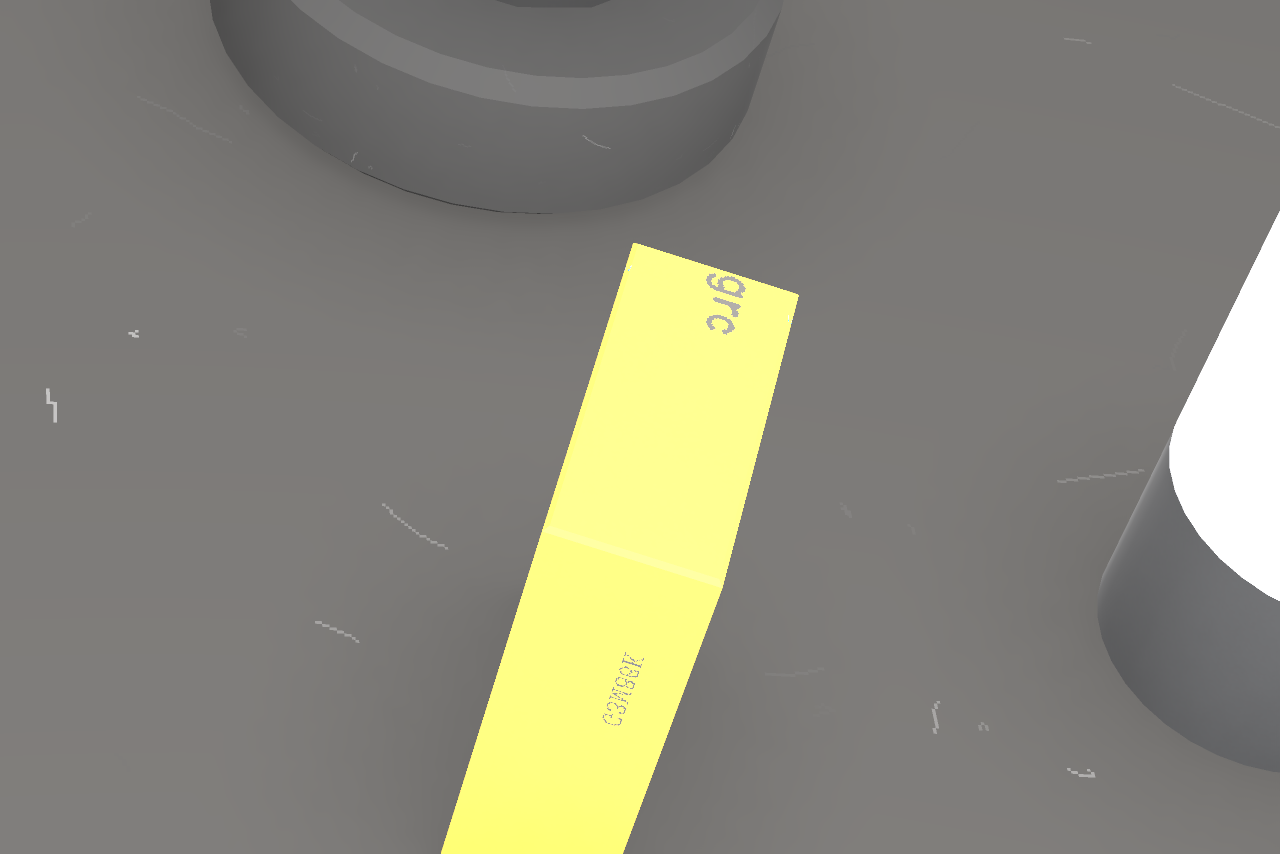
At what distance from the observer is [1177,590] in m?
0.618

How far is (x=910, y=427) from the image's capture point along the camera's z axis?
2.196 ft

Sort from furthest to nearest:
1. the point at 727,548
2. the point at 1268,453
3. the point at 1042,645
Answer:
the point at 1042,645
the point at 1268,453
the point at 727,548

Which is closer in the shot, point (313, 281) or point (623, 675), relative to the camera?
point (623, 675)

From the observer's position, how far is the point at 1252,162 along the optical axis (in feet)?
2.449

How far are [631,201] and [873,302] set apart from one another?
50mm

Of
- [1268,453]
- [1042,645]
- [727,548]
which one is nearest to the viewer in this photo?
[727,548]

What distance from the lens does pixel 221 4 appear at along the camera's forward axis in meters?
0.691

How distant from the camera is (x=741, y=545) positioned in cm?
63.9

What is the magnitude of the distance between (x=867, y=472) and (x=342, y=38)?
0.125 metres

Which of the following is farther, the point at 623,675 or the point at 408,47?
the point at 408,47

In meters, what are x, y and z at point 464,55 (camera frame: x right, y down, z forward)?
(-0.032, -0.068, 0.659)

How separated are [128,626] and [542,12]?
0.151 meters

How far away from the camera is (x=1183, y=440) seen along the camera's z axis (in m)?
0.614

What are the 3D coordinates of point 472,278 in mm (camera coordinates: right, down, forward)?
(-31, -28, 670)

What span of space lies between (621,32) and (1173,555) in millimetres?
146

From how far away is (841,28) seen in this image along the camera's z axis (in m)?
0.746

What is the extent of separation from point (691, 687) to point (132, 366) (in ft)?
0.377

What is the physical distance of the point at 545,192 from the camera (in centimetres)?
67.6

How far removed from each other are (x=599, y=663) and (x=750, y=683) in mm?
89

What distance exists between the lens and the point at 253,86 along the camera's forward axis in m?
0.685

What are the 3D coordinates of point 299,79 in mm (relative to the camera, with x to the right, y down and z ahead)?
(-64, -65, 673)
